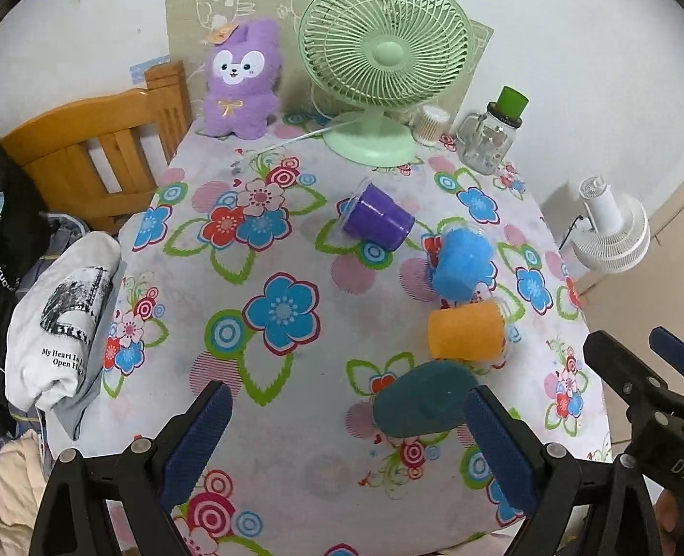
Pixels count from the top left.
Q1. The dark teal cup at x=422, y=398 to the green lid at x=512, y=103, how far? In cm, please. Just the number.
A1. 51.8

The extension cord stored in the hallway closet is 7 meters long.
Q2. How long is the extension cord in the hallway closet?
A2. 7 meters

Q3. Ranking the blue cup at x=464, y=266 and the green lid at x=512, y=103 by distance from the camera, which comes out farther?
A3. green lid

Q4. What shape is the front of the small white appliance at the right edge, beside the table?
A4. Round, like a disc.

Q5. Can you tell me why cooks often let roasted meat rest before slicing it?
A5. Resting helps the meat keep more of its juices when it is cut.

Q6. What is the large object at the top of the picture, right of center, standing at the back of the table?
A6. It is a light green electric fan.

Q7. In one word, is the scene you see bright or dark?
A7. Bright

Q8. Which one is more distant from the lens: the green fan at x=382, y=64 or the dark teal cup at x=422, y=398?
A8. green fan

